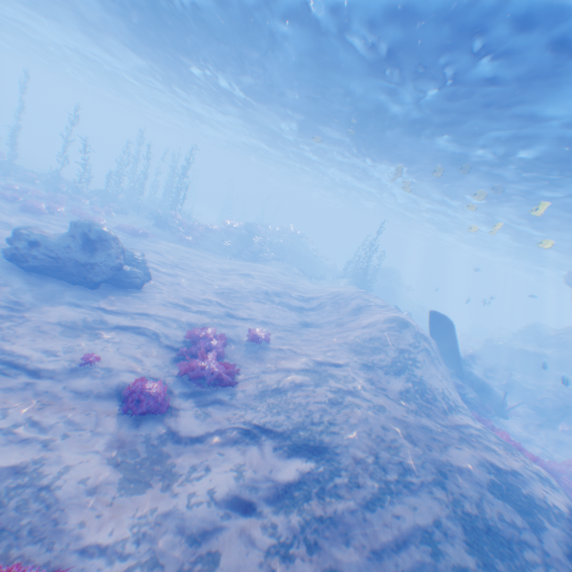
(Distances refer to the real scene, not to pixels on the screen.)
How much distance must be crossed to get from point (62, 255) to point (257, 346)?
8413 mm

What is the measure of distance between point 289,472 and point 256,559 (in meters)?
1.60

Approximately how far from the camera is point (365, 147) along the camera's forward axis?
73.1ft

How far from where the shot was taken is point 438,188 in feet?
81.1

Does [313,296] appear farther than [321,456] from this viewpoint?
Yes

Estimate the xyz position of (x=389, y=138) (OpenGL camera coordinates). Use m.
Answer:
(6.76, 9.68, -18.72)

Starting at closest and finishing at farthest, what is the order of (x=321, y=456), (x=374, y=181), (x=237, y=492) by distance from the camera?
(x=237, y=492) < (x=321, y=456) < (x=374, y=181)

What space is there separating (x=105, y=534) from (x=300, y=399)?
16.1ft

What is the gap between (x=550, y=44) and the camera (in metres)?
8.07

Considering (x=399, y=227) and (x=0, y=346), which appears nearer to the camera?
(x=0, y=346)

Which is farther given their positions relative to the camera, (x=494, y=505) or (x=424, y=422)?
(x=424, y=422)

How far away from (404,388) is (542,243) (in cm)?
947

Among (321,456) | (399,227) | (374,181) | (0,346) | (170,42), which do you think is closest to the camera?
(321,456)

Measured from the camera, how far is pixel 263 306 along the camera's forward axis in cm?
1583

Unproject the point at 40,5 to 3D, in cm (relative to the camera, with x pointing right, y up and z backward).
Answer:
(-1791, 2045, -2088)

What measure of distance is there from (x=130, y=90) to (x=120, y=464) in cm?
4557

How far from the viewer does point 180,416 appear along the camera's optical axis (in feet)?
23.3

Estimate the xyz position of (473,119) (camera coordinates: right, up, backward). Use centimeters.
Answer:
(851, 758, -1300)

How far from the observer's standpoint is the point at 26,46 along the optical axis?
3609 centimetres

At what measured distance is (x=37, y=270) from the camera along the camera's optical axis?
1083cm

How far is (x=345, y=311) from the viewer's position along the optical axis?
647 inches

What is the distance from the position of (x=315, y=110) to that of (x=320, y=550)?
21.7 metres

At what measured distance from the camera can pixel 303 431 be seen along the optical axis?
276 inches
